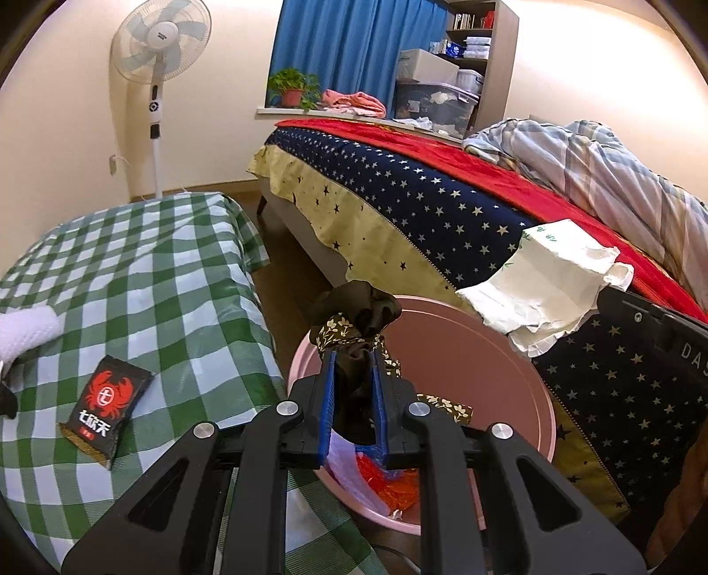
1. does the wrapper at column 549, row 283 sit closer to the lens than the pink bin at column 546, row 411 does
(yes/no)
yes
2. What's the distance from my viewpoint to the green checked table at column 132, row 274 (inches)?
8.9 inches, roughly.
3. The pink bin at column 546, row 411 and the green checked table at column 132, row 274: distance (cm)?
The distance is about 45.0 centimetres.
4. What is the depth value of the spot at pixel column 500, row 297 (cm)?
The depth is 17.0 centimetres.
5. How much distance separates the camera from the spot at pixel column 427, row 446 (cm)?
About 6.2 centimetres.
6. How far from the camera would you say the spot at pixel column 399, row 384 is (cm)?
9.3 centimetres from the camera.
